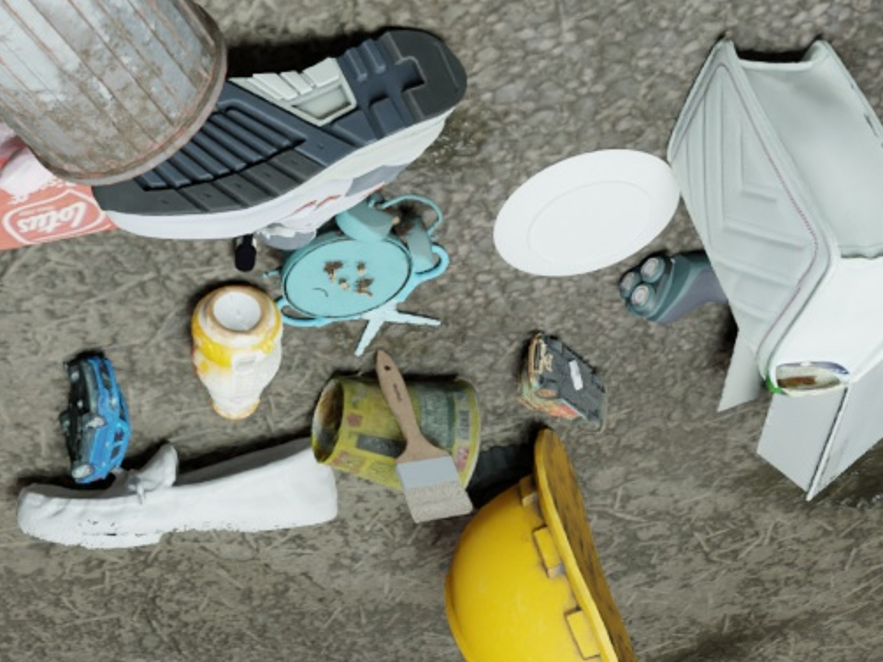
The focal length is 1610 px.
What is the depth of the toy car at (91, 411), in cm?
116.7
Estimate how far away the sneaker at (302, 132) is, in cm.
94.4
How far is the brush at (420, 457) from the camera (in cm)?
117.6
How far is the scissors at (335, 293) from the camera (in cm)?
115.5
